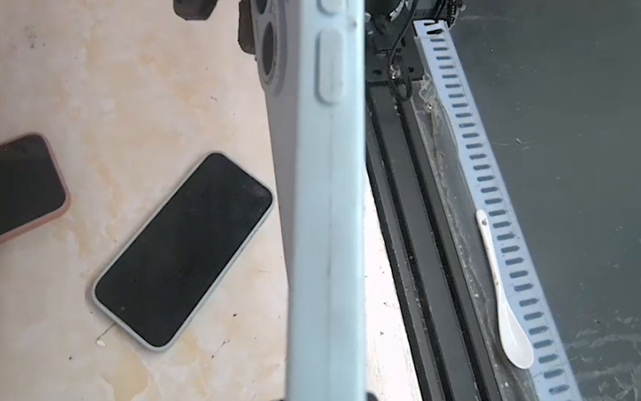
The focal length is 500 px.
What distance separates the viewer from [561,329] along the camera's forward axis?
0.449 metres

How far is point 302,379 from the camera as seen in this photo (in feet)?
0.218

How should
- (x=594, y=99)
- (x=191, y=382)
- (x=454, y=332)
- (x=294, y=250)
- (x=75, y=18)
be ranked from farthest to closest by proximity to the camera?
(x=594, y=99) > (x=75, y=18) > (x=454, y=332) > (x=191, y=382) > (x=294, y=250)

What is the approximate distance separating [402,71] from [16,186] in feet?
1.161

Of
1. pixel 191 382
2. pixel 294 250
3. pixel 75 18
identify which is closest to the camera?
pixel 294 250

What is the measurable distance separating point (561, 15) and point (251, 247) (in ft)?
1.467

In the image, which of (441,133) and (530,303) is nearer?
(530,303)

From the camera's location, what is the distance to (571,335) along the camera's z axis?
449mm

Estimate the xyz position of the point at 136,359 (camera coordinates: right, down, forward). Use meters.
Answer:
(-0.136, 0.107, 0.385)

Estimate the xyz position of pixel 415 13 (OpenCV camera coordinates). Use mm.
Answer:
(104, -194, 537)

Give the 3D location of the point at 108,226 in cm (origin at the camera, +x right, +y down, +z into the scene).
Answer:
(-17.2, 1.8, 41.2)

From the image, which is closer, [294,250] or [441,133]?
[294,250]

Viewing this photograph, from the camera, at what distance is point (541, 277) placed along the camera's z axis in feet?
1.516

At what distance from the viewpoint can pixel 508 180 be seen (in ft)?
1.607

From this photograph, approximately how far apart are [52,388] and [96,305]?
5.7 centimetres

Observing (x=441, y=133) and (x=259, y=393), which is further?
(x=441, y=133)

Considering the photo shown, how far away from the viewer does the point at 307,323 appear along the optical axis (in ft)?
0.222

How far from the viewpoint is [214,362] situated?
1.293ft

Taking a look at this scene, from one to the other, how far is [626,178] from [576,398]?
21.6 cm

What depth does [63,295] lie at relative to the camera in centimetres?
38.9

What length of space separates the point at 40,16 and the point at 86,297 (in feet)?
0.847

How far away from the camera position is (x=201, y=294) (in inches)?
15.76

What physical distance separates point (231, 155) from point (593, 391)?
0.355 metres
